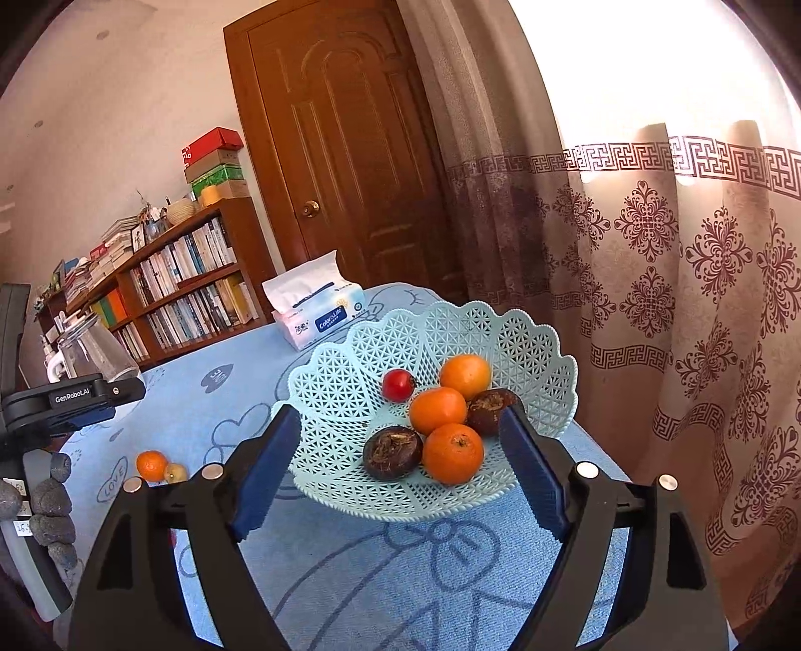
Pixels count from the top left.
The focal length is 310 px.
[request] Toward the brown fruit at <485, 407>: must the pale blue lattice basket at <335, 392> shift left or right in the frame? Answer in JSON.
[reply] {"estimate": "right"}
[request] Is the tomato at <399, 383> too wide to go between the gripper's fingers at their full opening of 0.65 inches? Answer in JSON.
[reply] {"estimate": true}
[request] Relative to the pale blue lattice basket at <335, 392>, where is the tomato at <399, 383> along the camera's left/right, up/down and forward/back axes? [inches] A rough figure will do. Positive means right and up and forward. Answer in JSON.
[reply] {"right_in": 2, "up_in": 0, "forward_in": 0}
